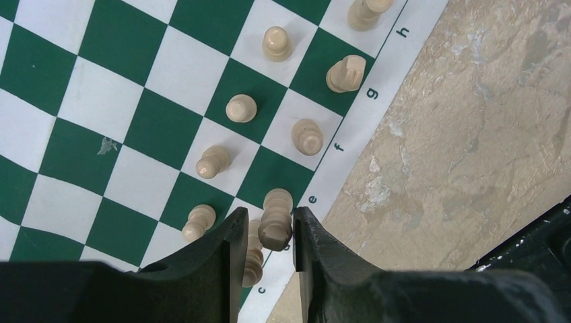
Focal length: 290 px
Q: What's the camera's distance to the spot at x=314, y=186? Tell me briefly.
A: Depth: 7.1 in.
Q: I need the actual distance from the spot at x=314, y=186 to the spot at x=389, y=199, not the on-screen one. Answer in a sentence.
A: It's about 2.0 in.
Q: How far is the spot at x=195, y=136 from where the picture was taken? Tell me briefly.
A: Depth: 6.7 in.
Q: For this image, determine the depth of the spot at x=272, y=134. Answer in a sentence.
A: It's about 6.8 in away.
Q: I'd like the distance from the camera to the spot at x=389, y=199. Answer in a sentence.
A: The camera is 7.3 in from the spot at x=389, y=199.
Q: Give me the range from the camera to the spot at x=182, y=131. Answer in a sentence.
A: The camera is 6.7 in from the spot at x=182, y=131.
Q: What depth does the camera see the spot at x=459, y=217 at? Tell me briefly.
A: 7.5 in, roughly.
